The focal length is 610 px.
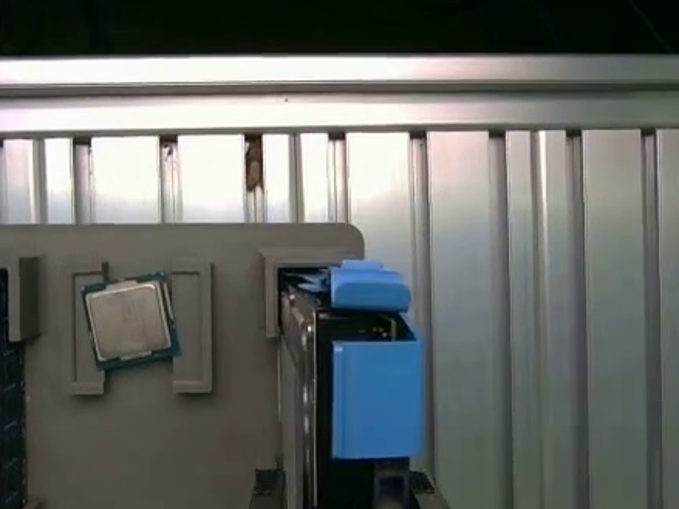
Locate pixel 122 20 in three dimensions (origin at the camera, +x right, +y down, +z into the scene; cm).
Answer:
(-36.3, -39.1, 100.7)

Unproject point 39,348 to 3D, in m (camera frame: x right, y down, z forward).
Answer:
(-0.139, 0.044, 0.275)

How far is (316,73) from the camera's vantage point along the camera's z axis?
0.969ft

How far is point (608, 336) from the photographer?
319 millimetres

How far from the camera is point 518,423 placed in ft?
1.028

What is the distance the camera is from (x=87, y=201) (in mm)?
285

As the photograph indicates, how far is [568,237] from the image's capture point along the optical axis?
1.038ft

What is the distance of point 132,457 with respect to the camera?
28.1 cm

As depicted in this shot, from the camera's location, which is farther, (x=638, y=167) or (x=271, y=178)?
(x=638, y=167)

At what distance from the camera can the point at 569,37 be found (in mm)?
1104

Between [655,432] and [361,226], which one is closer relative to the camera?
[361,226]

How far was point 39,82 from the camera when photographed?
0.915 feet

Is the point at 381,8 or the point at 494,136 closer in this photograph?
the point at 494,136

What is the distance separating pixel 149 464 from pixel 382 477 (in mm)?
188

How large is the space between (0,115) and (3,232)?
0.183 feet

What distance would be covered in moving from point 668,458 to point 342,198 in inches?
8.60

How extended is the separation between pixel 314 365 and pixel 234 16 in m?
1.008

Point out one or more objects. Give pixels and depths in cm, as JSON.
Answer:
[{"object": "grey holder block", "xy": [129, 469], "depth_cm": 28.1}, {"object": "processor chip", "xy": [130, 319], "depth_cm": 26.8}, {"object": "disk", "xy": [351, 393], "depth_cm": 12.6}]
